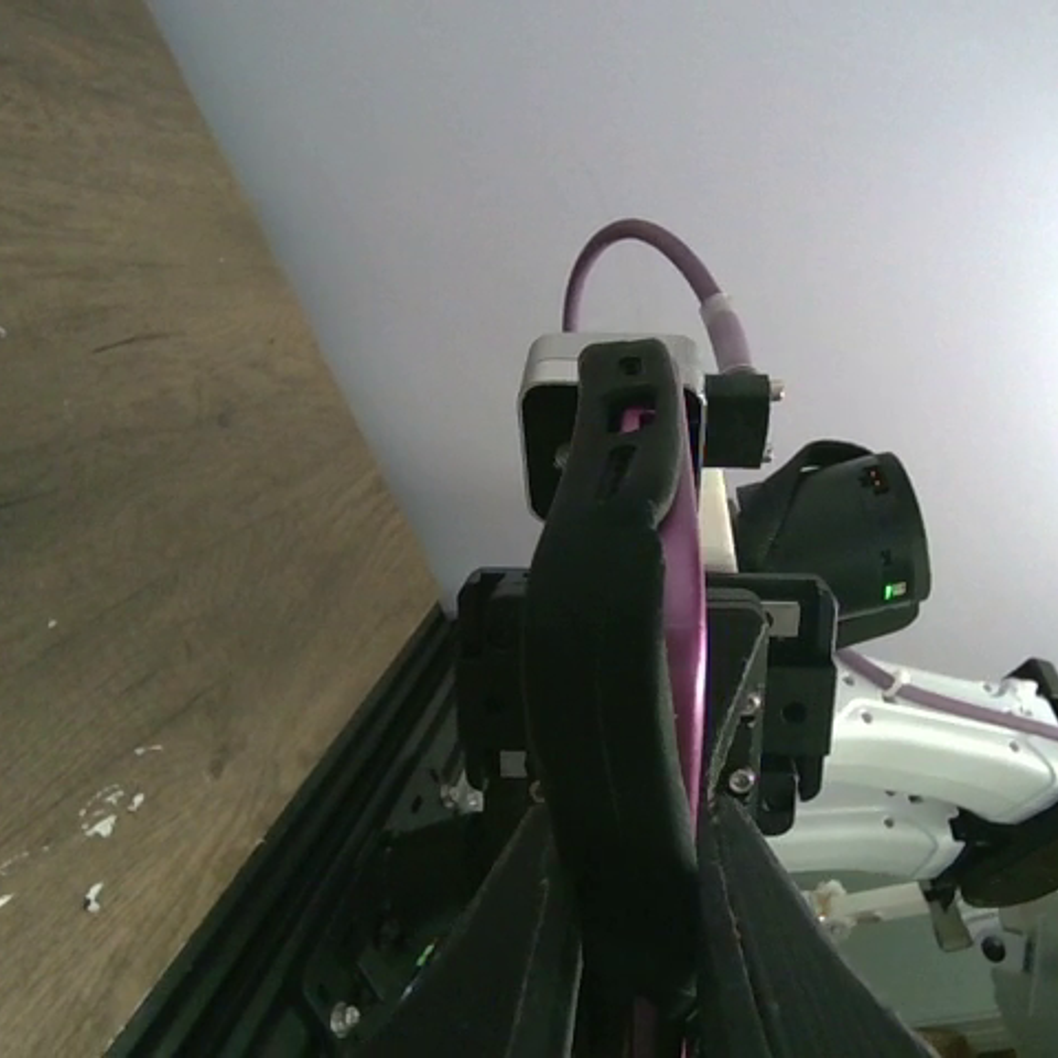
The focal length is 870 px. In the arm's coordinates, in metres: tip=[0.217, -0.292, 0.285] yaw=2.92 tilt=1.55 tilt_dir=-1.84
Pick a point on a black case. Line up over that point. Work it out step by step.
Black case: pixel (616, 662)
Spot straight below the gripper: left of the image
Gap right in the image ≈ -0.033 m (as if seen from straight overhead; perspective puts the point's pixel right of the landing spot)
Gap up in the image ≈ -0.014 m
Image right, in the arm's axes = (cos(yaw), sin(yaw)) = (cos(2.92), sin(2.92)) = (-0.976, 0.220)
Image up, in the arm's axes = (-sin(yaw), cos(yaw)) = (-0.220, -0.976)
Move = gap right × image right + gap up × image up = -0.033 × (-0.976, 0.220) + (-0.014) × (-0.220, -0.976) = (0.035, 0.006) m
Goal = tip + move = (0.217, -0.292) + (0.035, 0.006) = (0.252, -0.286) m
Distance to move = √(0.035² + 0.006²) = 0.036 m
Lined up to begin with (within 0.02 m)? 0.036 ≥ 0.02, so no
